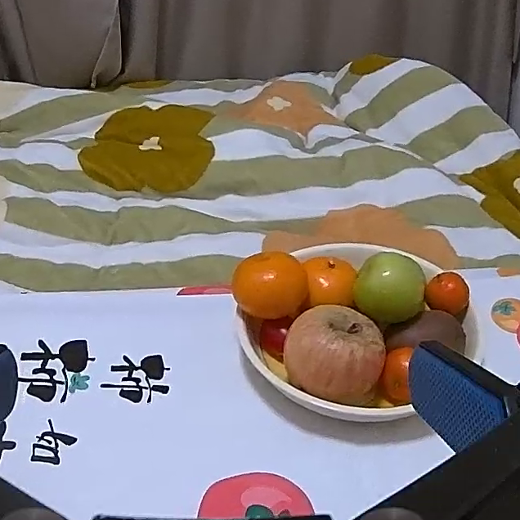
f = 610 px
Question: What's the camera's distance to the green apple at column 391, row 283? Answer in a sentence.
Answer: The distance between the lens and the green apple at column 391, row 283 is 43.7 centimetres.

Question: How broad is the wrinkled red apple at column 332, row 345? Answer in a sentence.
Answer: From the image, the width of the wrinkled red apple at column 332, row 345 is estimated at 7.0 centimetres.

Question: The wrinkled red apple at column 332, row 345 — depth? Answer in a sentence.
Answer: The wrinkled red apple at column 332, row 345 is at a depth of 39.4 centimetres.

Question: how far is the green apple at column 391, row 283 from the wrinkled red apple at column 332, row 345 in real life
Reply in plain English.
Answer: Straight-line distance, the wrinkled red apple at column 332, row 345 to the green apple at column 391, row 283: 7.7 centimetres.

